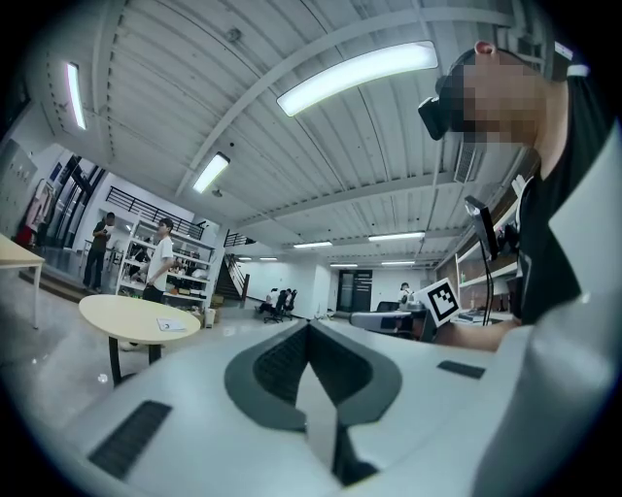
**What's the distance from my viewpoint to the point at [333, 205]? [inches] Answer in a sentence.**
In camera coordinates, the point at [333, 205] has a depth of 101.5in.

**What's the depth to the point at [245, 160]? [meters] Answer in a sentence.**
The point at [245, 160] sits 1.971m from the camera.

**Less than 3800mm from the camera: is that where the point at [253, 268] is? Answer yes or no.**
No

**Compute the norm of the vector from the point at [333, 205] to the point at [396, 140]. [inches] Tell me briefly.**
Straight-line distance, the point at [333, 205] to the point at [396, 140]: 56.8in.

